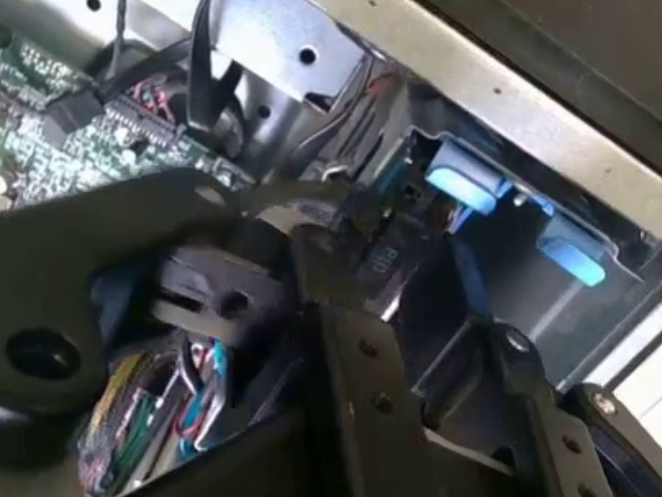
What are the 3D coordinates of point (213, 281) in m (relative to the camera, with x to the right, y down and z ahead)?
(-0.018, 0.005, 0.100)

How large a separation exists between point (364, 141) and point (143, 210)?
0.101m

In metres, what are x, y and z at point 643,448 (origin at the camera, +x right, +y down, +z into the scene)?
(0.052, 0.033, 0.102)

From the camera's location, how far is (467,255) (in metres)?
0.145

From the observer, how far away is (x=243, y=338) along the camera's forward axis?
105 mm

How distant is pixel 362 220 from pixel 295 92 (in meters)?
0.071

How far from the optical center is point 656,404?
13.59 inches

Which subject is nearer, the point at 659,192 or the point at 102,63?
the point at 659,192

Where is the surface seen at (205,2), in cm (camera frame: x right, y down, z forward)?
(-3.3, -6.5, 17.6)

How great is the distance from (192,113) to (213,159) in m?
0.083

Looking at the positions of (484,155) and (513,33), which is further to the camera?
(484,155)

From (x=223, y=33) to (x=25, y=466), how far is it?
0.148 metres

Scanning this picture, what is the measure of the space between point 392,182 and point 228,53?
3.02 inches

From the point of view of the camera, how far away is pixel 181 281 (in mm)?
99

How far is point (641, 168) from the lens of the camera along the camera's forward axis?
0.409 ft

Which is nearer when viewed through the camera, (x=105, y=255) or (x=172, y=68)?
(x=105, y=255)

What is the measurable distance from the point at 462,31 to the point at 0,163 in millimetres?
250

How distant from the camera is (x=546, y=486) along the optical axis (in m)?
0.079

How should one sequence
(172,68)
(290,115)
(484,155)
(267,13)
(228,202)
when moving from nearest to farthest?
(228,202)
(484,155)
(267,13)
(172,68)
(290,115)

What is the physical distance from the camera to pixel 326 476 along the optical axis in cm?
7.3

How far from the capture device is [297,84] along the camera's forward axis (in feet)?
0.638

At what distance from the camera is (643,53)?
11.4cm

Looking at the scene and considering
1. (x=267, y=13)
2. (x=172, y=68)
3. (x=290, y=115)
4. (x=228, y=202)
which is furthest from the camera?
(x=290, y=115)
